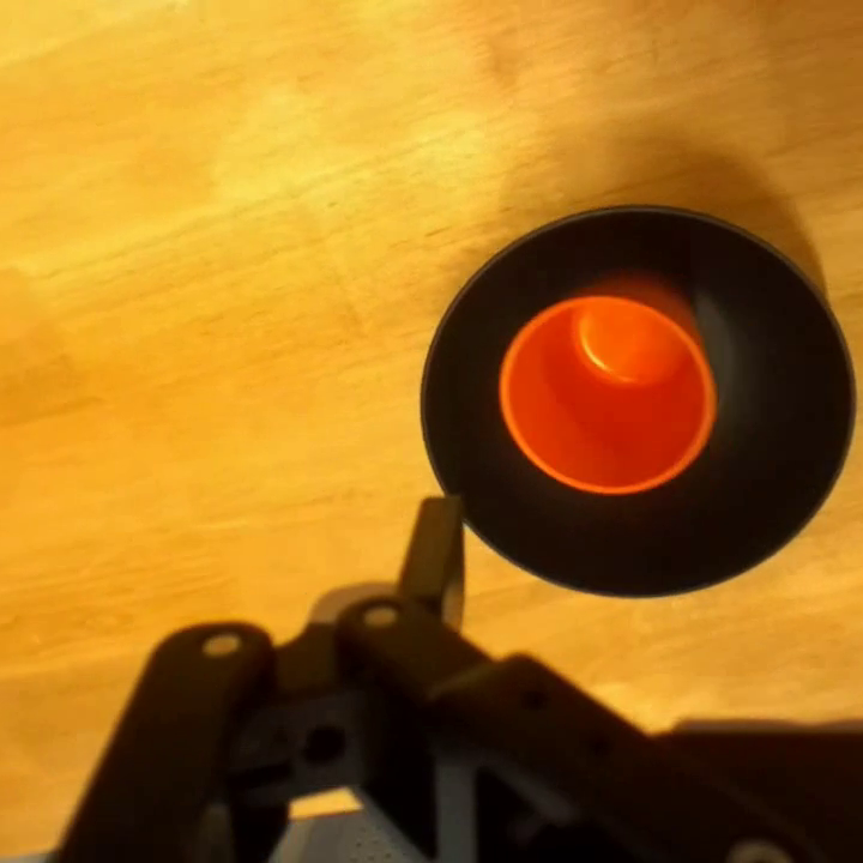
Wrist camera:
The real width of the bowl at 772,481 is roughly 17 cm.
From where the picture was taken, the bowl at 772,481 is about 39 cm away.
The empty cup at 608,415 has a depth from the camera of 39 cm.
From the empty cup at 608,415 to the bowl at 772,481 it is 8 cm.
